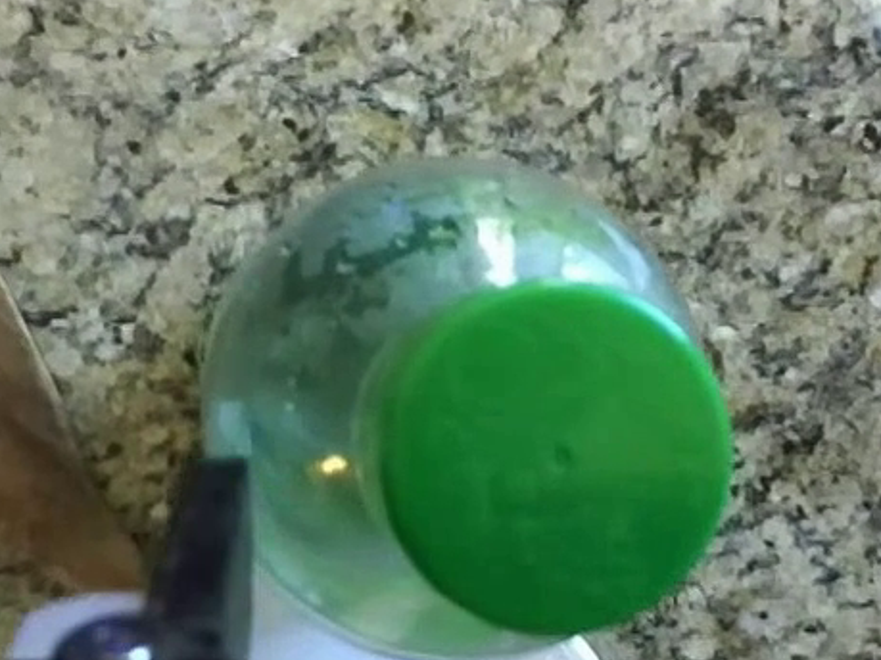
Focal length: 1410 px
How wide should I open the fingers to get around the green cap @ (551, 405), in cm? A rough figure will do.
The span of the green cap @ (551, 405) from edge to edge is 4 centimetres.
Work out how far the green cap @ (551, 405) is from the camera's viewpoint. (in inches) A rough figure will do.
The green cap @ (551, 405) appears at a camera distance of 6 inches.
